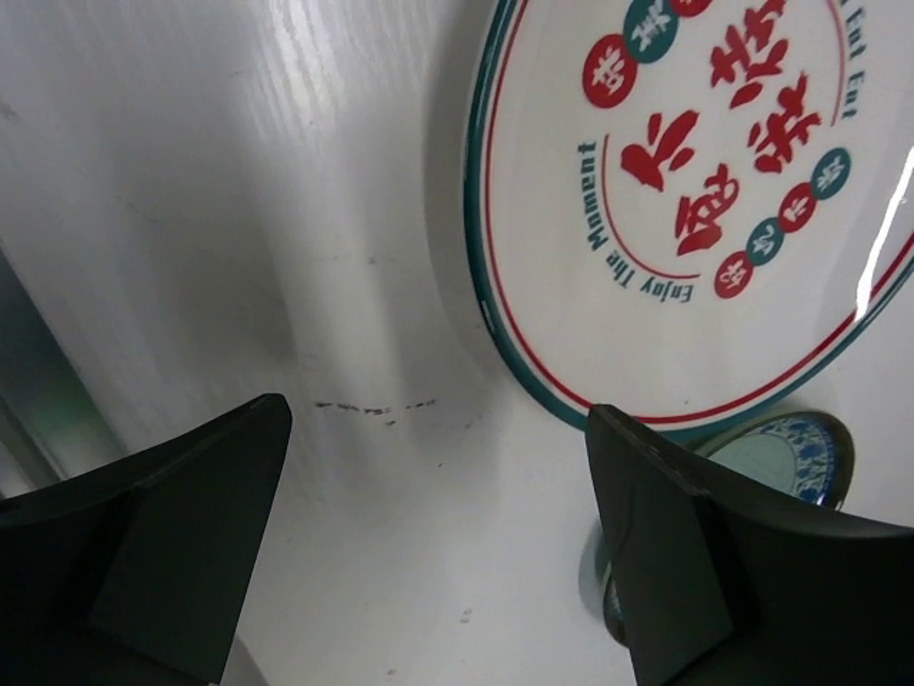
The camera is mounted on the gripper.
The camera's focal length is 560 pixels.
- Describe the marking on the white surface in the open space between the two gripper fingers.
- There is a broken line of short dark marks, with a few small specks nearby.
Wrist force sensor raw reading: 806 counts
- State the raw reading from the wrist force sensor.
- 806 counts
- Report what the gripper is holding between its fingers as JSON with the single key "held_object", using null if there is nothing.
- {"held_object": null}
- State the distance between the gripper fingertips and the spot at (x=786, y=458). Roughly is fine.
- 9 in.
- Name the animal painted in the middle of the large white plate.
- No animal is painted there; the middle of the plate has large red Chinese-style characters.
